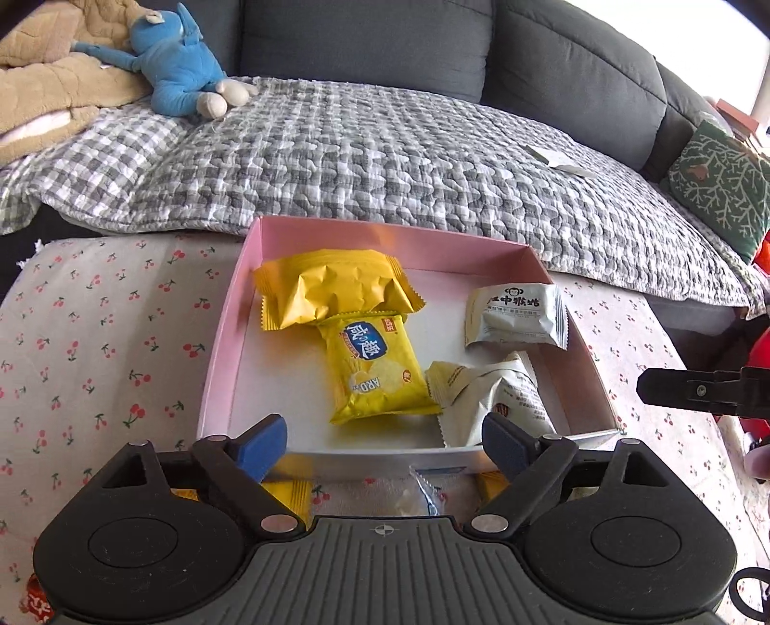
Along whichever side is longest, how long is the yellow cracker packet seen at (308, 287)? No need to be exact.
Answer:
~11 cm.
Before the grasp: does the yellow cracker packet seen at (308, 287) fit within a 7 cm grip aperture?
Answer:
Yes.
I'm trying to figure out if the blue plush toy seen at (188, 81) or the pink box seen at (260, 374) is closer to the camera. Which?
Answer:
The pink box.
